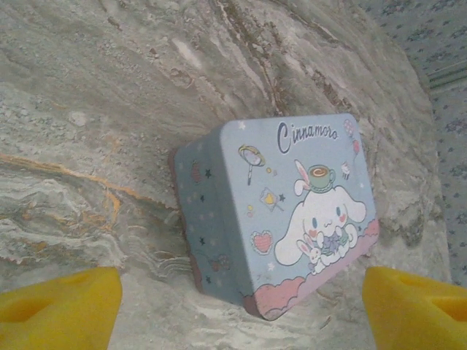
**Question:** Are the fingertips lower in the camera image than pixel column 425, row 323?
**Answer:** no

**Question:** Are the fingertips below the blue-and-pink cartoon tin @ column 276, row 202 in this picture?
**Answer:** yes

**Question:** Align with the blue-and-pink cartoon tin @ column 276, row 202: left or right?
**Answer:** right

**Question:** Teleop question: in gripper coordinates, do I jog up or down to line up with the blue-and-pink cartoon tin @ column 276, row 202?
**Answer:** down

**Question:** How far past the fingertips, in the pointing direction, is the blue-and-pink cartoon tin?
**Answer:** 9.8 cm

